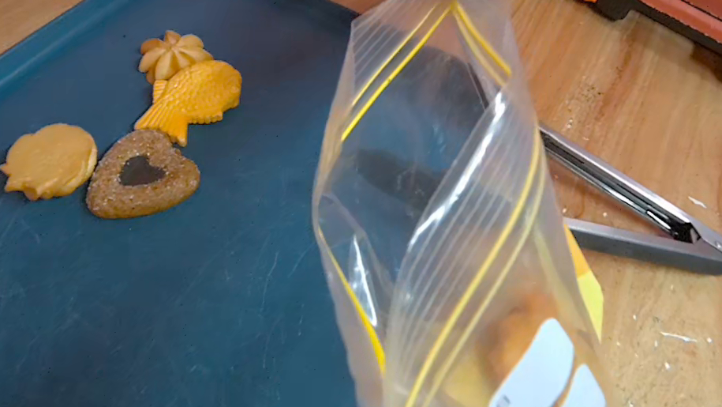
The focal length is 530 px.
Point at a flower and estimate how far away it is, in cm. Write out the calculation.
Location: (176, 56)
Opposite edges: (139, 68), (201, 40)
Apparent span = √((201 − 139)² + (68 − 40)²) = 68 px
Real span ≈ 4.0 cm
Depth = focal length × real span ÷ apparent span = 530 × 4.0 ÷ 68 = 31.2 cm
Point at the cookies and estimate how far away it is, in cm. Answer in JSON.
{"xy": [144, 137], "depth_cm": 28.2}
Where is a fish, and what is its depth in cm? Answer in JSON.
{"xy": [192, 101], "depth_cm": 30.1}
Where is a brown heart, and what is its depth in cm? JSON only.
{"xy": [144, 185], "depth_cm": 26.3}
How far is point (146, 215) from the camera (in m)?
0.26
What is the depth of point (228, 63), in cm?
34.7
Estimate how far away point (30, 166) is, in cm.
25.5
